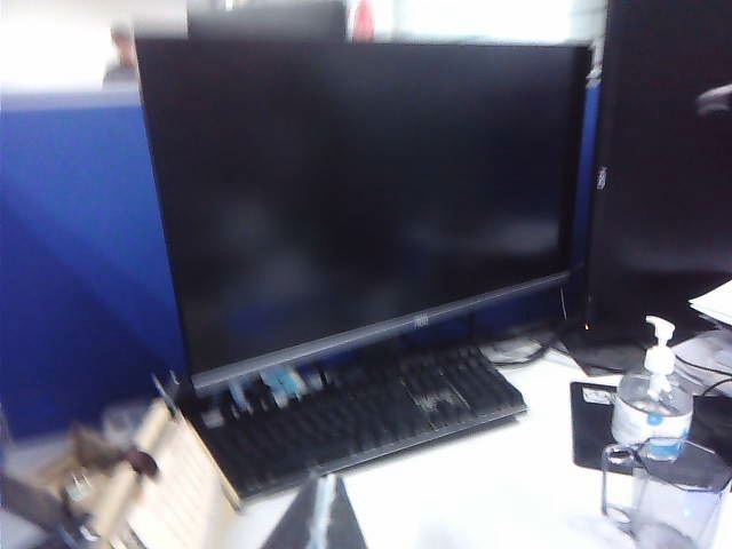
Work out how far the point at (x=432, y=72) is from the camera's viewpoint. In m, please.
0.636

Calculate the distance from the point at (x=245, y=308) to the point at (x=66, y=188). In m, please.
0.282

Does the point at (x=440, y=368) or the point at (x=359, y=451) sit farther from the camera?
point at (x=440, y=368)

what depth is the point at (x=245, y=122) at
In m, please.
0.533

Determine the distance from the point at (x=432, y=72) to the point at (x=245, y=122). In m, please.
0.245

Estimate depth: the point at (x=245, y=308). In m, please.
0.586

